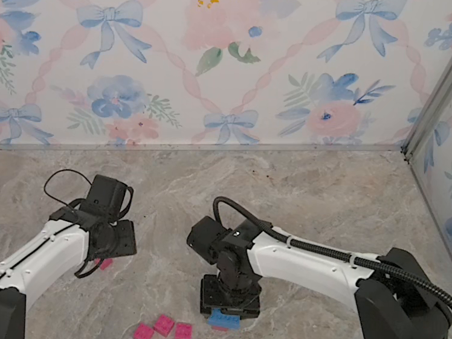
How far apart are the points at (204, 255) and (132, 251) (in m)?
0.152
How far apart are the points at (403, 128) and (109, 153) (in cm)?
80.2
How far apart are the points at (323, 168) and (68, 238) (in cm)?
80.0
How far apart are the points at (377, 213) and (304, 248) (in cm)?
59.2
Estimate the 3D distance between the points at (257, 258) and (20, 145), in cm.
84.6
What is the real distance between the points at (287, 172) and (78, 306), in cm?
62.8
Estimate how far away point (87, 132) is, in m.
1.232
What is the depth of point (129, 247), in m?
0.860
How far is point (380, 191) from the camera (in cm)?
114.7
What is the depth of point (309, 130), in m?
1.224
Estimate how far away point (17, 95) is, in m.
1.134
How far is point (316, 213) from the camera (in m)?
1.100
